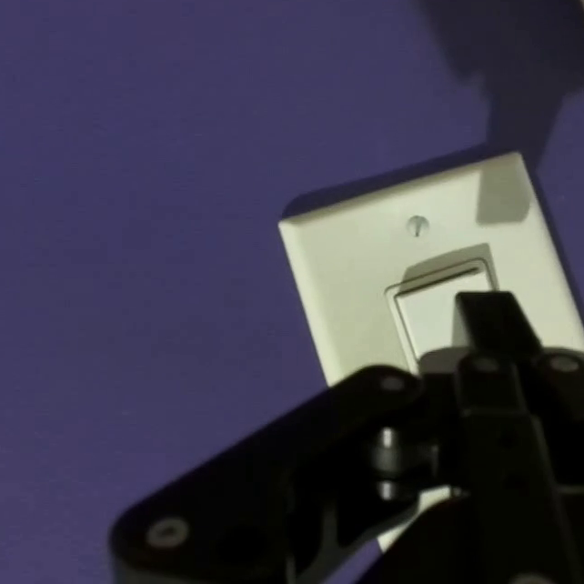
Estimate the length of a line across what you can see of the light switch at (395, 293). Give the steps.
Physical span ≈ 8.1 cm
Edge pixels: (307, 319), (556, 248)
Span in pixels = sqrt((556 - 307)^2 + (319 - 248)^2) = 259 px
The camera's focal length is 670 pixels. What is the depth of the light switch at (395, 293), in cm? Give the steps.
Distance from the camera = focal length * physical span / span in pixels = 670 * 8.1 / 259 = 21.0 cm
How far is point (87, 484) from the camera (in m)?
0.196
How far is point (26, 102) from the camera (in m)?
0.201
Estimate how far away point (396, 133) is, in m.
0.214
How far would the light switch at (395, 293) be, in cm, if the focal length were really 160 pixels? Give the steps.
Distance from the camera = focal length * physical span / span in pixels = 160 * 8.1 / 259 = 5.0 cm
